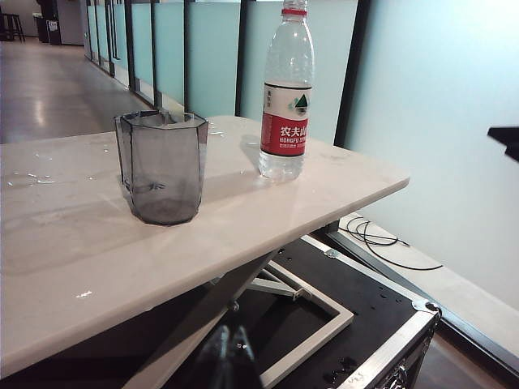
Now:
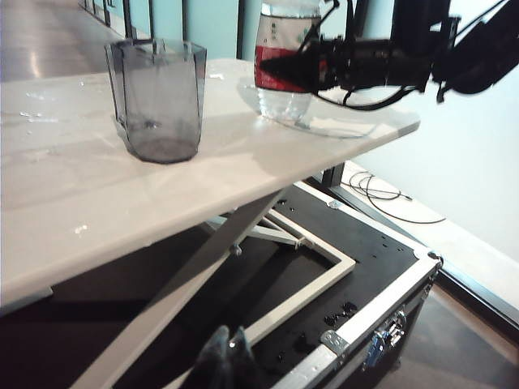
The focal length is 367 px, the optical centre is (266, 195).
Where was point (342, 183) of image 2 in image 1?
[340, 228]
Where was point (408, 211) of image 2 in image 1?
[406, 258]
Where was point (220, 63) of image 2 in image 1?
[221, 120]
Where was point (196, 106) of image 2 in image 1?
[198, 171]
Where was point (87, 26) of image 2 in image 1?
[92, 77]
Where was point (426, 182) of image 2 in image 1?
[422, 229]
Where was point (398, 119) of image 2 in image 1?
[389, 176]
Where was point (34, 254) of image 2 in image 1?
[41, 322]
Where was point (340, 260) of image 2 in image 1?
[338, 312]
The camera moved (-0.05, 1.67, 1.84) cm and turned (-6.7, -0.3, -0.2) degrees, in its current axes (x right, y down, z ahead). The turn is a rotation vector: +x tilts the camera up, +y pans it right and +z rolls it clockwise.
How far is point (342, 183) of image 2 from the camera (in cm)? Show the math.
Match in image 1: (340, 228)
Lens distortion: small
With the camera's turn undone = (340, 228) rotated by (6.7, 0.3, 0.2) degrees = (342, 185)
Shift in y = 185 - 183 = 2 px, too small to triangulate
Depth by eye ≈ 190.6 cm
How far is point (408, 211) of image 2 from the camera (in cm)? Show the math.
Match in image 1: (406, 258)
Lens distortion: small
With the camera's turn undone = (406, 258) rotated by (6.7, 0.3, 0.2) degrees = (406, 215)
Shift in y = 215 - 211 = 4 px, too small to triangulate
Depth by eye ≈ 166.8 cm
